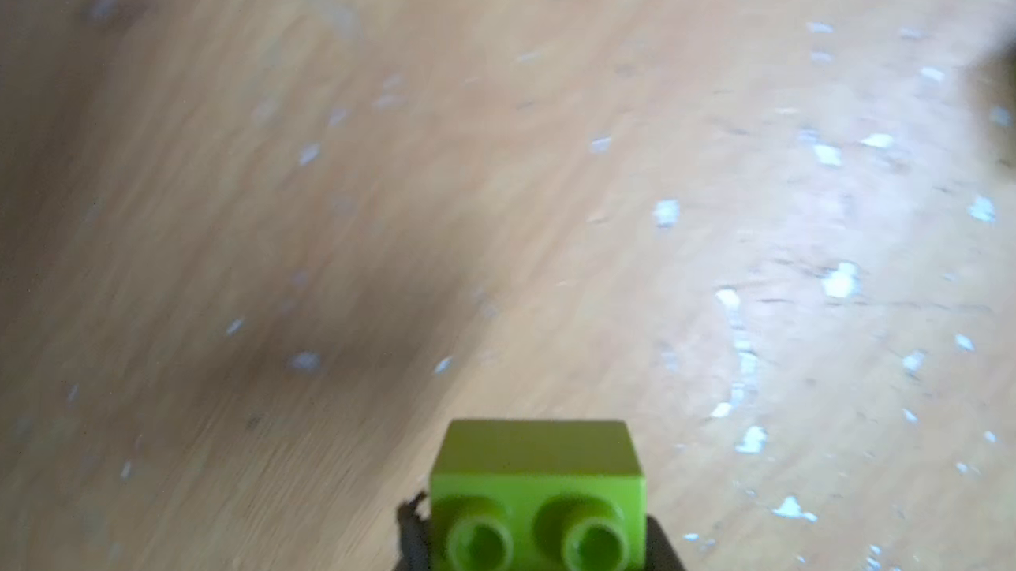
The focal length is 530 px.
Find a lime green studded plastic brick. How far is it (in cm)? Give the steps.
Pixel: (538, 489)
Edges: (431, 563), (644, 563)
Size in pixels = 644 - 431 = 213 px
Actual size ≈ 3.0 cm
Depth = focal length × actual size / size in pixels = 530 × 3.0 / 213 = 7.5 cm
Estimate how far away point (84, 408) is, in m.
0.15
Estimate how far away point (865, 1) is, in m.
0.13
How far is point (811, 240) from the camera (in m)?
0.15
